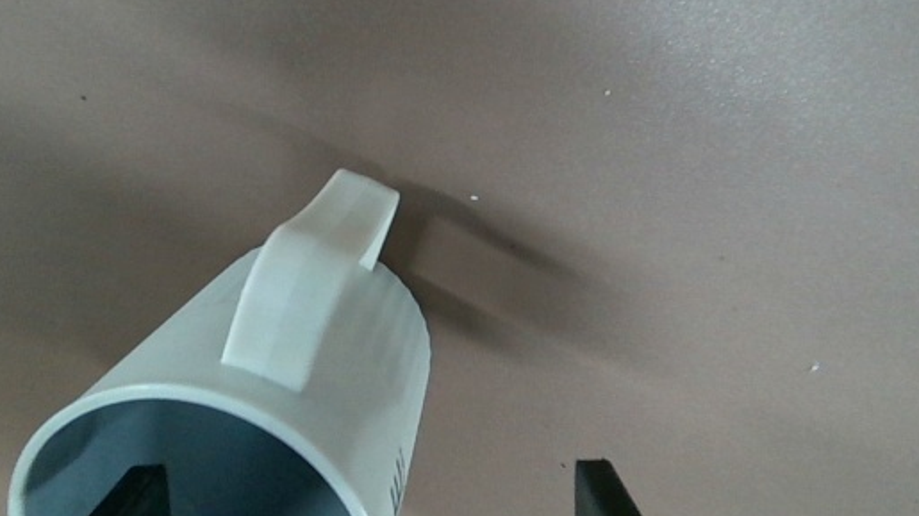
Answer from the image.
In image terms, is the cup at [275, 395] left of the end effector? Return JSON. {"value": true}
